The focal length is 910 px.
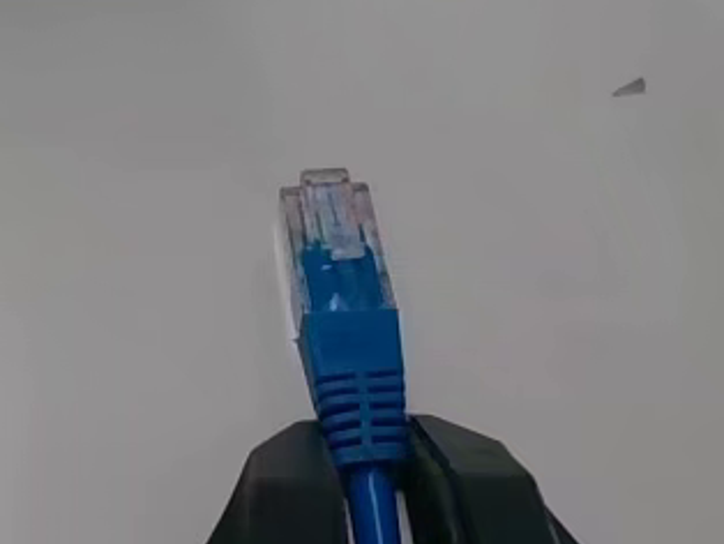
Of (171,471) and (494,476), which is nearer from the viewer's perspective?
(494,476)

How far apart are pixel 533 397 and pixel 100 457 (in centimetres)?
5.4

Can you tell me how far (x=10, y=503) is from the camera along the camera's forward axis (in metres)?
0.096

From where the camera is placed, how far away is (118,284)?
0.116 m

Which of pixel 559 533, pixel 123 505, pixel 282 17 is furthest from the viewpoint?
pixel 282 17

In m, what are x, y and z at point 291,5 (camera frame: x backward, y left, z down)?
(-0.153, 0.012, -0.043)

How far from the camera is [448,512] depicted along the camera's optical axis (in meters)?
0.076

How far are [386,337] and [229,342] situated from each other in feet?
0.076

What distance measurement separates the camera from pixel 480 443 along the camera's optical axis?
0.088 meters

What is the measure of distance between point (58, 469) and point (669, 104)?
11.0cm

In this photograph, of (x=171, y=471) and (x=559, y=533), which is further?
(x=171, y=471)

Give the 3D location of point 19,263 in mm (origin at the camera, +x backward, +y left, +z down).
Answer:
(-115, 44, -1)

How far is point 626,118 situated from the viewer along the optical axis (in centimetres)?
15.0

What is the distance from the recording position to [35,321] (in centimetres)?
11.0

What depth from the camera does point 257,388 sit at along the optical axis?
4.36 inches

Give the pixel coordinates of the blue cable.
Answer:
(353, 374)

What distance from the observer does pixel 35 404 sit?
0.104 metres

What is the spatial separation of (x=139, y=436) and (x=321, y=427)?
0.078 ft
